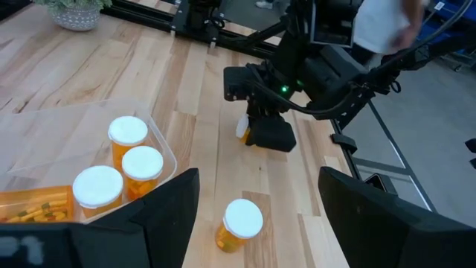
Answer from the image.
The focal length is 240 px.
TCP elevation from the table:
23 cm
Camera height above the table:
32 cm
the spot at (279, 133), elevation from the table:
9 cm
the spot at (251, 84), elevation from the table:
13 cm
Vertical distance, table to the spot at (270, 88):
13 cm
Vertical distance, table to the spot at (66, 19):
3 cm
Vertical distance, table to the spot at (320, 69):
20 cm
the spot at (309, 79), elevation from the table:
18 cm
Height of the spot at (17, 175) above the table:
0 cm
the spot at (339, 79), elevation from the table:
21 cm
